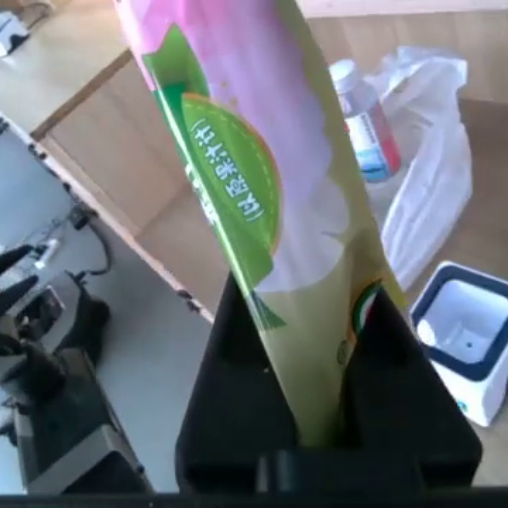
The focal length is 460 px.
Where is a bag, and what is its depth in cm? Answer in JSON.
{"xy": [418, 79], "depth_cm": 49.7}
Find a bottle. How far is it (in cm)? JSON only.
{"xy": [377, 154], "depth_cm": 55.1}
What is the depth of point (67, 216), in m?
2.598
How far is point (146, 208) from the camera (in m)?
0.894
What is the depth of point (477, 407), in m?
0.367
